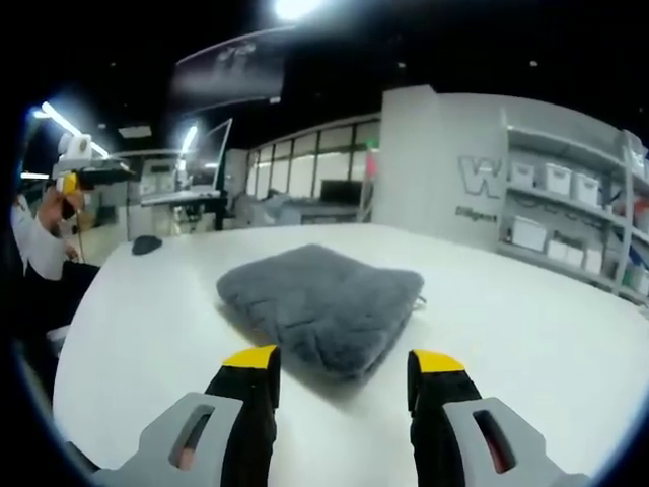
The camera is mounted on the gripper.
| the spot at pixel (262,150) camera depth | 525.8 cm. |
| additional distance the spot at pixel (370,127) beyond the spot at pixel (299,269) | 320.9 cm. |
| far object the spot at pixel (389,266) vs the spot at pixel (337,273) | The spot at pixel (389,266). |
| depth at the spot at pixel (438,315) | 26.8 cm. |
| camera range to the spot at pixel (267,86) | 50.0 cm. |
